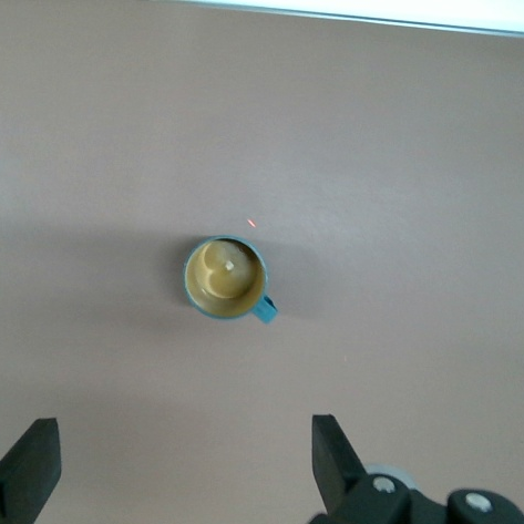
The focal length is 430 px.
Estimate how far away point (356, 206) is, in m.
0.487
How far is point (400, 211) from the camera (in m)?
0.484
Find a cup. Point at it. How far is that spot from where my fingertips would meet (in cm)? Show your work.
Where the fingertips would meet: pixel (186, 423), depth: about 16.4 cm
Cup: pixel (225, 268), depth: about 50.0 cm
Ahead = object depth - fingertip depth = 50.0 - 16.4 = 33.6 cm
Right of the fingertips: about 2.4 cm
Down from the fingertips: about -5.9 cm
Straight-line distance = sqrt(ahead^2 + right^2 + down^2) = sqrt(33.6^2 + 2.4^2 + (-5.9)^2) = 34.2 cm
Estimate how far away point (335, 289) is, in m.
0.496
